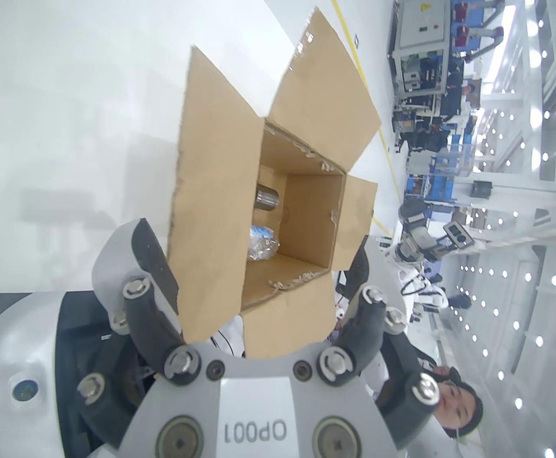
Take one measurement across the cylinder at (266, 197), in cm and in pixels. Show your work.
True span ≈ 4.9 cm
Opposite edges: (264, 210), (269, 188)
Span in pixels = √((269 − 264)² + (210 − 188)²) = 23 px
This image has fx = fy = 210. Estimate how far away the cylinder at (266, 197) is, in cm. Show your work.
Distance = focal length × true span ÷ span in pixels = 210 × 4.9 ÷ 23 = 44.7 cm
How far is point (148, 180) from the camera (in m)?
0.30
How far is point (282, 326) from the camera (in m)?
0.32
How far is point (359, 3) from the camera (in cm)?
221.4
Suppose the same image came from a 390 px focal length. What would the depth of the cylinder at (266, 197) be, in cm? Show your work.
Distance = focal length × true span ÷ span in pixels = 390 × 4.9 ÷ 23 = 83.1 cm
